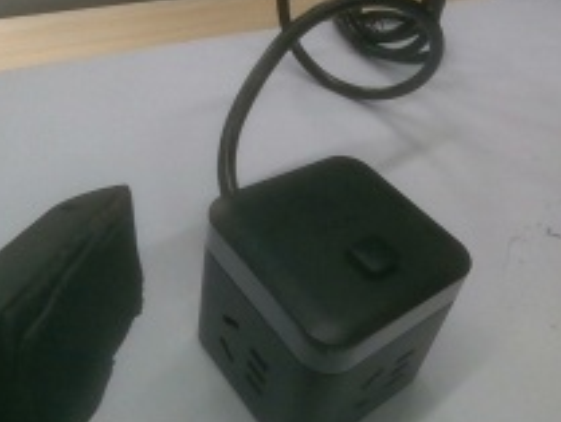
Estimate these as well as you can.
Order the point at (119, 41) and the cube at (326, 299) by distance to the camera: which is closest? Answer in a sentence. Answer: Measured from the camera, the closer of the point at (119, 41) and the cube at (326, 299) is the cube at (326, 299).
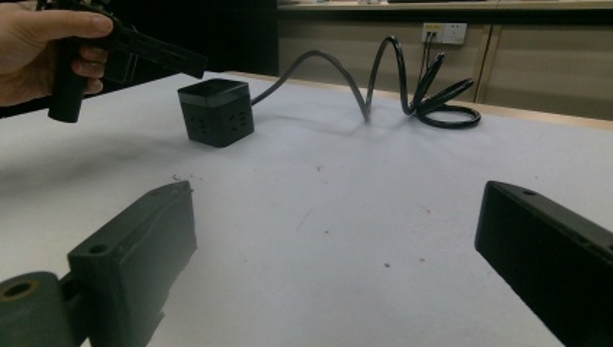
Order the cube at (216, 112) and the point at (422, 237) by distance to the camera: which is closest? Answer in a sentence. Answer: Measured from the camera, the closer of the cube at (216, 112) and the point at (422, 237) is the point at (422, 237).
